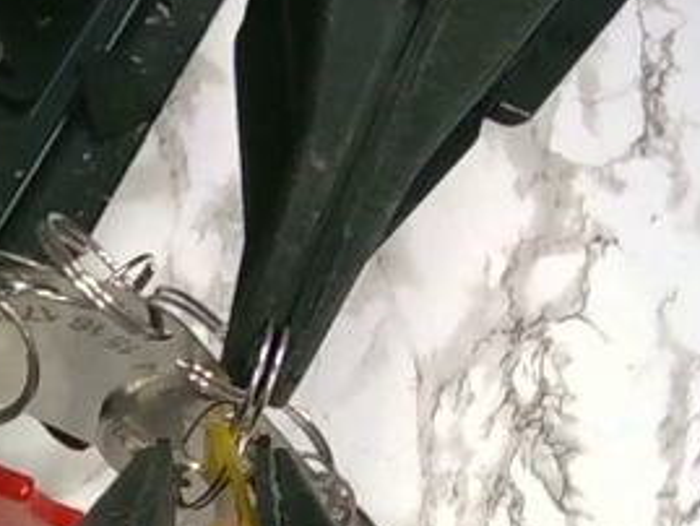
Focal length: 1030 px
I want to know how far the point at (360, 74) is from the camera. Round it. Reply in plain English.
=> By my estimate, the point at (360, 74) is 15 centimetres from the camera.
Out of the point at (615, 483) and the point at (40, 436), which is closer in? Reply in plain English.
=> Of the point at (615, 483) and the point at (40, 436), the shallower in depth is the point at (40, 436).
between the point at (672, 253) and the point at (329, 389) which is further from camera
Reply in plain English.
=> Of the point at (672, 253) and the point at (329, 389), the more remote from the camera is the point at (672, 253).
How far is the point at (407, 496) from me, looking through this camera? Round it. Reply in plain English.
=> The camera depth at the point at (407, 496) is 40 centimetres.
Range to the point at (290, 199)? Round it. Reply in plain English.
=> The camera's distance to the point at (290, 199) comes out to 15 centimetres.
